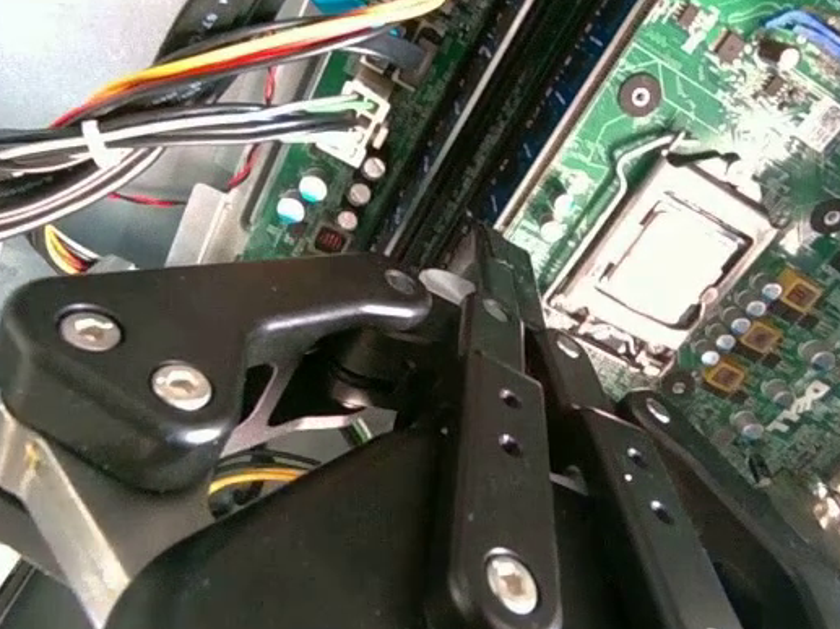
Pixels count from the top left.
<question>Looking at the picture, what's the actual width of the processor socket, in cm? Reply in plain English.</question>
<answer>A grasp on the processor socket requires a jaw opening of about 6.3 cm.</answer>
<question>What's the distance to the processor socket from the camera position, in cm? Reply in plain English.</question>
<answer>The camera sees the processor socket at a depth of 19.7 cm.</answer>
